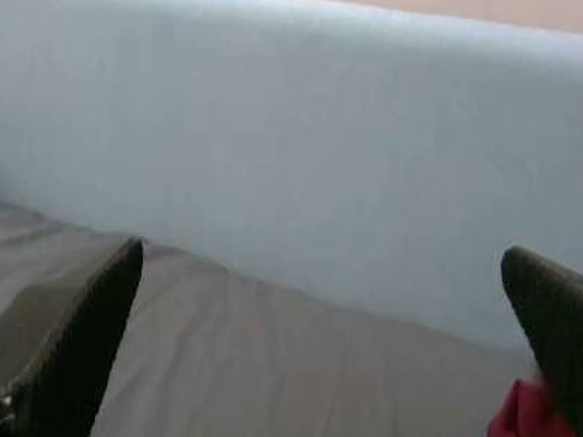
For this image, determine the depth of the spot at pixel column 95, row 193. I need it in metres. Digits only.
0.907

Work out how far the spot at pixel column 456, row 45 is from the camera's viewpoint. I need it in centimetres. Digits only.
70.4

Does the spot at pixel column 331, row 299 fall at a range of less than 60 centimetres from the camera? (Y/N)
N

